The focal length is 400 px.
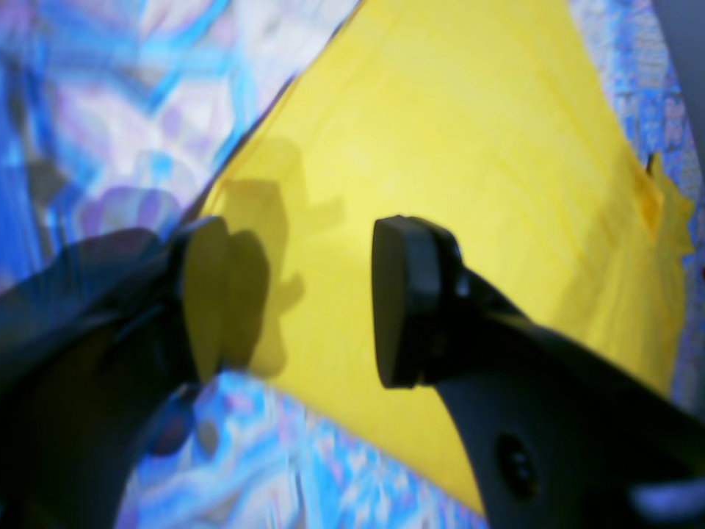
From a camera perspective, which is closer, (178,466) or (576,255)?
(178,466)

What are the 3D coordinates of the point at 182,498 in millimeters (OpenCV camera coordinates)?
(-65, 89, 145)

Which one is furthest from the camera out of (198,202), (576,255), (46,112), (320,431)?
(576,255)

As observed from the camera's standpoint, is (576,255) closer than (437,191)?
No

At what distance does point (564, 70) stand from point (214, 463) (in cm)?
41.3

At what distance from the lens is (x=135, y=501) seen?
0.438ft

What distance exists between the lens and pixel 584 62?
0.403 m

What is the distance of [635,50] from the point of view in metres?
0.502

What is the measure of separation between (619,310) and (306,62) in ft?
1.415

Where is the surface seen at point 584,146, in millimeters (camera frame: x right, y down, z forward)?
(217, -111, 398)

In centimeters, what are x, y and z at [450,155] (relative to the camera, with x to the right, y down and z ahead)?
(6.1, -6.9, 26.2)

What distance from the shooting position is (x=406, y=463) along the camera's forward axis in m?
0.230

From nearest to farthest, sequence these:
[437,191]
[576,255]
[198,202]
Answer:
[198,202] < [437,191] < [576,255]

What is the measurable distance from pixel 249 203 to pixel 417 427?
161 mm

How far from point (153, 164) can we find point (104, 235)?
32 mm

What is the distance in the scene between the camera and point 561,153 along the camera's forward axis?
14.48 inches

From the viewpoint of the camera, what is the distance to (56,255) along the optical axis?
0.120m

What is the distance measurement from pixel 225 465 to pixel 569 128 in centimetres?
38.9

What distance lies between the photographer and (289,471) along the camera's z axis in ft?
0.582

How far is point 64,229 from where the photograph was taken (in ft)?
0.400

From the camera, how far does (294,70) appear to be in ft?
0.603

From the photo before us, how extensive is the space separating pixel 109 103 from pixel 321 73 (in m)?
0.100

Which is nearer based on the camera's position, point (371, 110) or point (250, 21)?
point (250, 21)
